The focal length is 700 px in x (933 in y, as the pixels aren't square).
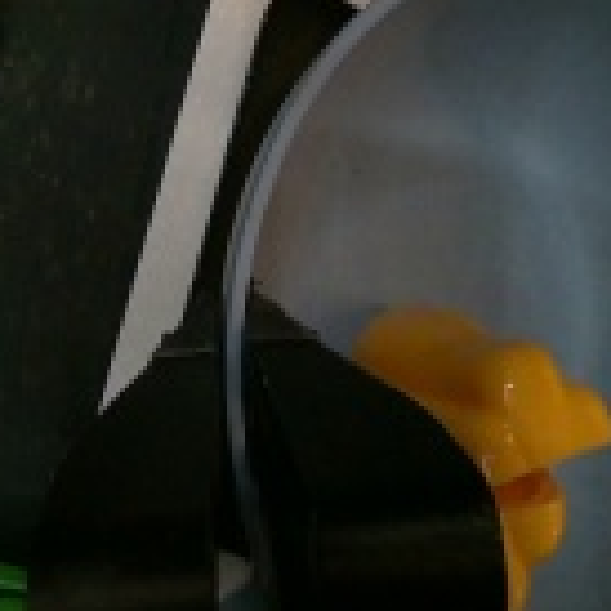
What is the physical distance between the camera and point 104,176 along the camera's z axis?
0.681ft

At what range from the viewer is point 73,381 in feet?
0.674

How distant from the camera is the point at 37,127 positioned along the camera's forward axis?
0.201 metres

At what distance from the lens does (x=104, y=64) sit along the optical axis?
0.681ft

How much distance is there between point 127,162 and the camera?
0.210m

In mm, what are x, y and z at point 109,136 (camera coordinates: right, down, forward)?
(-60, -39, 208)

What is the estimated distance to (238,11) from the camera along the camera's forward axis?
19.1 centimetres

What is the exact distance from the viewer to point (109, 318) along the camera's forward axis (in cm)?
20.9

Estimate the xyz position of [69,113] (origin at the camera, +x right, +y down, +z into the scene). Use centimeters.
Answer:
(-7.2, -4.4, 20.4)

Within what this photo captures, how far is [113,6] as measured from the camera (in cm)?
20.8

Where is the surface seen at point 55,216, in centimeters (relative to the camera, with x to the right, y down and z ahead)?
(-7.5, -2.0, 20.3)

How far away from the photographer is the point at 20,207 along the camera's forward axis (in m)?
0.199
